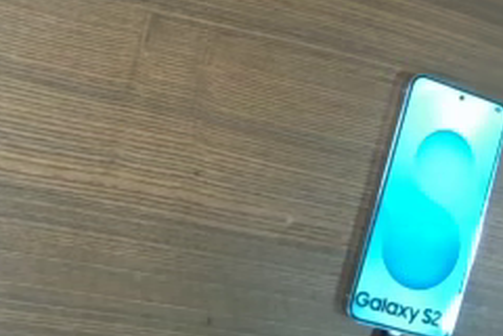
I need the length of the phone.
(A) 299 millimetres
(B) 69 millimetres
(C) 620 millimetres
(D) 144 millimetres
(D)
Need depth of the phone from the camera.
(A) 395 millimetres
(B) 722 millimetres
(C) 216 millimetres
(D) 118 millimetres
(A)
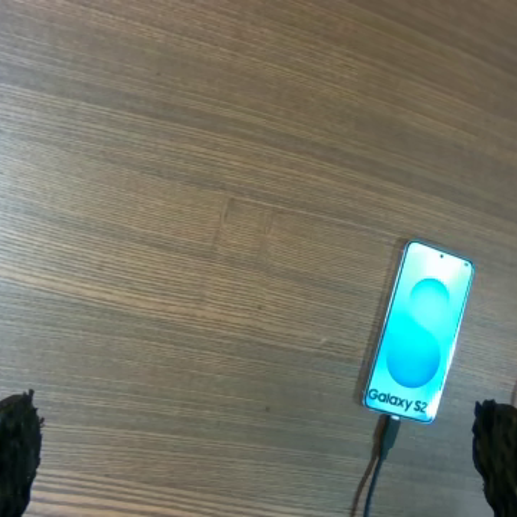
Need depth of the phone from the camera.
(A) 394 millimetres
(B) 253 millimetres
(A)
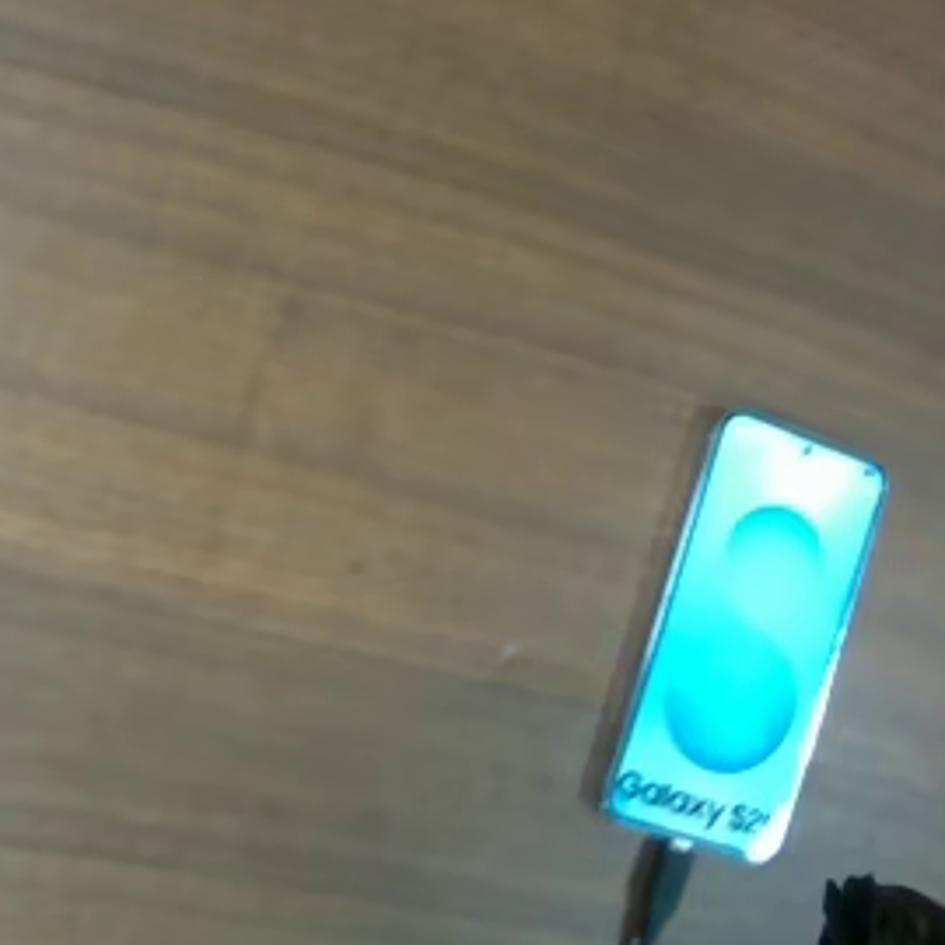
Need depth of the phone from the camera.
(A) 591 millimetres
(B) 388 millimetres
(B)
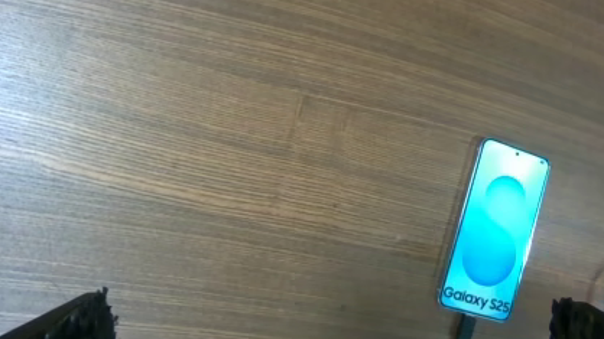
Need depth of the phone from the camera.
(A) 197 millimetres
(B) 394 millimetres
(B)
